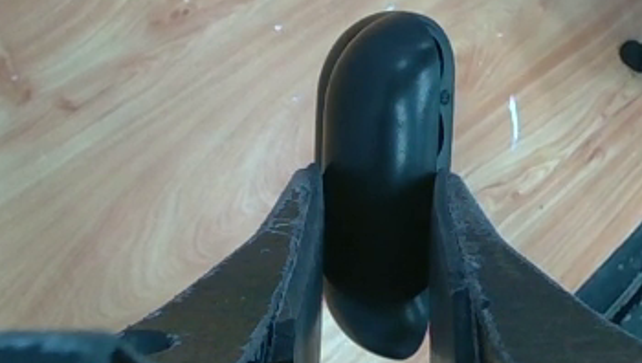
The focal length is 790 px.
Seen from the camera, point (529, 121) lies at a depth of 19 in.
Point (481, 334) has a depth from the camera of 3 in.
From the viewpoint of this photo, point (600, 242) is 20 in away.
